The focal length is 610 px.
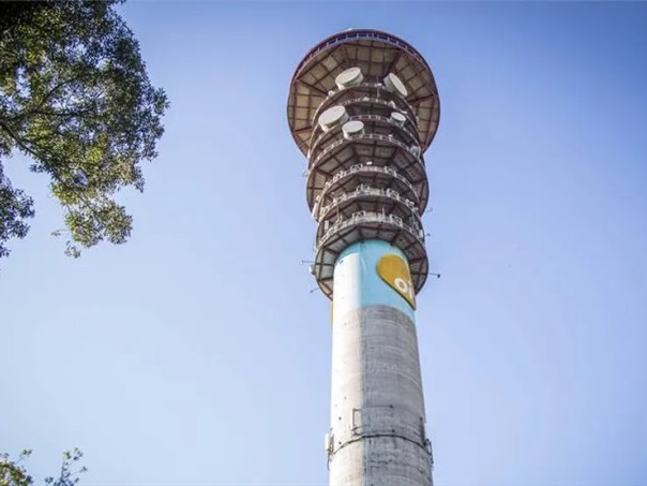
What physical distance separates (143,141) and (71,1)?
192 inches

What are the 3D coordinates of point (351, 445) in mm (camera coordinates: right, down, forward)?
(1315, 9307, 28029)

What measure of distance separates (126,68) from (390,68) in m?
30.4

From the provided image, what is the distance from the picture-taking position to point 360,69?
153 ft

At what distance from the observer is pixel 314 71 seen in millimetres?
47455

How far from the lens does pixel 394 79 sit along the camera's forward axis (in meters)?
45.1

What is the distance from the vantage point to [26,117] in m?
19.3

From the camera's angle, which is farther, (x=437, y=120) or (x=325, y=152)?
(x=437, y=120)

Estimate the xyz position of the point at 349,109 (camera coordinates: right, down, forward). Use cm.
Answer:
(189, -948, 4354)

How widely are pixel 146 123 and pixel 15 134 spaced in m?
4.22

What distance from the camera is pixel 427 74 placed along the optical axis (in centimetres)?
4794

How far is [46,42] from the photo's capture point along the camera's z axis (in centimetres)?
1887

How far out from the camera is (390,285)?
34.2m

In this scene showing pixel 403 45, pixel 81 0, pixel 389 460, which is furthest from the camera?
pixel 403 45

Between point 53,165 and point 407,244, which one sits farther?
point 407,244

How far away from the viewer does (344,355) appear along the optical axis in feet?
104

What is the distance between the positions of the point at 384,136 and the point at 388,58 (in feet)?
31.1

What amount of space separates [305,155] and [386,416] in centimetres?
2761

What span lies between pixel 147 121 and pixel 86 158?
2.42 m

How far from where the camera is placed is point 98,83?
20.3m

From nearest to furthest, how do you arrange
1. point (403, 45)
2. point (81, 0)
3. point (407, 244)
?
point (81, 0)
point (407, 244)
point (403, 45)

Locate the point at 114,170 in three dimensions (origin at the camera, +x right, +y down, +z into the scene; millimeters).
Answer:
(-7392, -2574, 21685)

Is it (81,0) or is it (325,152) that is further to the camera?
(325,152)
